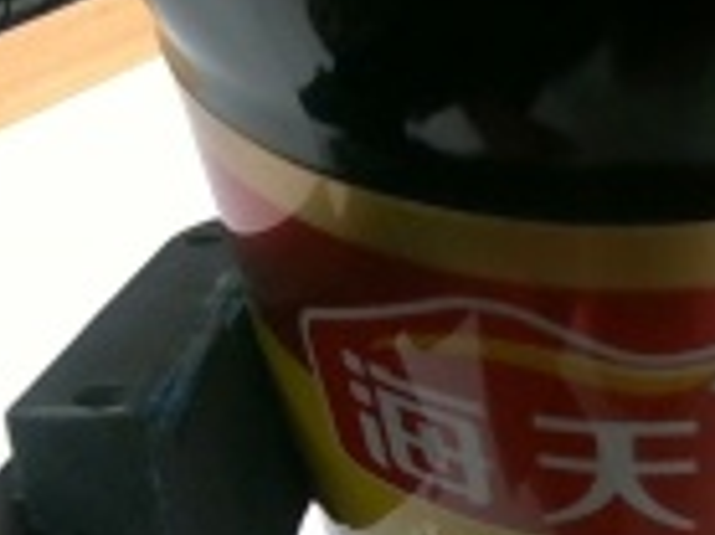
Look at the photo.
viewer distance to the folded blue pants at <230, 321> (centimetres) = no folded blue pants in view
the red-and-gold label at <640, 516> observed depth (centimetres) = 7.7
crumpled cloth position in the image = not in the image
